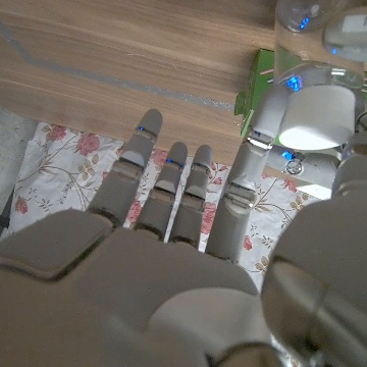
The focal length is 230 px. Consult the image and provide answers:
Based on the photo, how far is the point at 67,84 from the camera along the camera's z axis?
434 millimetres

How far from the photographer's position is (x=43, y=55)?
14.69 inches

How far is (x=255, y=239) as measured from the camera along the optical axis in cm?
58.3

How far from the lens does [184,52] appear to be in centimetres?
29.0

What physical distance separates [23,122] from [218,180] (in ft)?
1.783

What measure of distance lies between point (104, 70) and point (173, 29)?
0.495ft

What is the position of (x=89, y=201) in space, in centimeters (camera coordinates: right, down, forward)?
(-24.0, 4.4, 61.0)

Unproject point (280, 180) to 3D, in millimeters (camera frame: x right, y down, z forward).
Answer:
(273, -6, 608)

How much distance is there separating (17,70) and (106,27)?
245mm

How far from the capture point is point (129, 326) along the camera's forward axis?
5.1cm

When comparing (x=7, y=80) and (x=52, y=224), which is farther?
(x=7, y=80)

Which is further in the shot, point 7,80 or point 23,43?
point 7,80

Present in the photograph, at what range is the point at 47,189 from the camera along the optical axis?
0.606 metres

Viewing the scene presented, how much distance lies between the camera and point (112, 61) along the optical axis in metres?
0.343

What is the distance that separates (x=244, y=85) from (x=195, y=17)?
107 mm

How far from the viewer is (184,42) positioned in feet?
0.908

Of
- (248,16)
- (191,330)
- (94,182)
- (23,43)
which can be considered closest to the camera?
(191,330)

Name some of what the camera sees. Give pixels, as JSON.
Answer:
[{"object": "round white cap", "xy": [314, 114]}]
